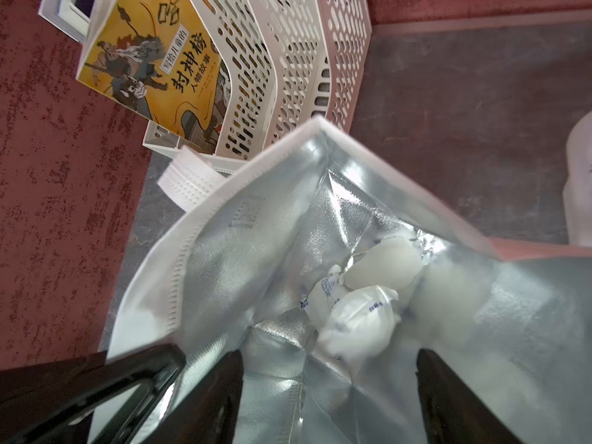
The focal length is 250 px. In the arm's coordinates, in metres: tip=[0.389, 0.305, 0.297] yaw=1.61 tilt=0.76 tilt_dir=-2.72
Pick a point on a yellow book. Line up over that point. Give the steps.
Yellow book: at (144, 66)
Spot straight below the gripper: (394, 308)
Offset right in the image: about -0.250 m
Offset up in the image: about 0.258 m
Image right, in the arm's axes = (cos(yaw), sin(yaw)) = (cos(1.61), sin(1.61)) = (-0.039, 0.999)
Image up, in the arm's axes = (-sin(yaw), cos(yaw)) = (-0.999, -0.039)
Move = offset right * image right + offset up * image up = -0.250 * (-0.039, 0.999) + 0.258 * (-0.999, -0.039) = (-0.248, -0.260) m
Target = tip + move = (0.389, 0.305) + (-0.248, -0.260) = (0.141, 0.045) m
Length of the move = sqrt((-0.248)^2 + (-0.260)^2) = 0.359 m
Already lined up (within 0.02 m)? 0.359 >= 0.02, so no
